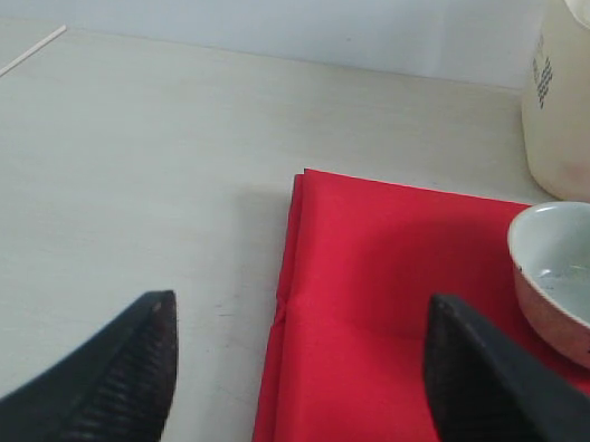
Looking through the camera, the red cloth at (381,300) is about 34.7 cm away.
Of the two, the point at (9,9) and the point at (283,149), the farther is the point at (9,9).
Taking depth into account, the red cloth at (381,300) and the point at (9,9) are 60.9 cm apart.
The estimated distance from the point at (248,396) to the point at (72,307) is 12.4 cm.
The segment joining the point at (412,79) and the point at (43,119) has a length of 40.3 cm.
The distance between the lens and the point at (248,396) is 30.3 cm.
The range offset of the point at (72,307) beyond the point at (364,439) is 6.5 cm.
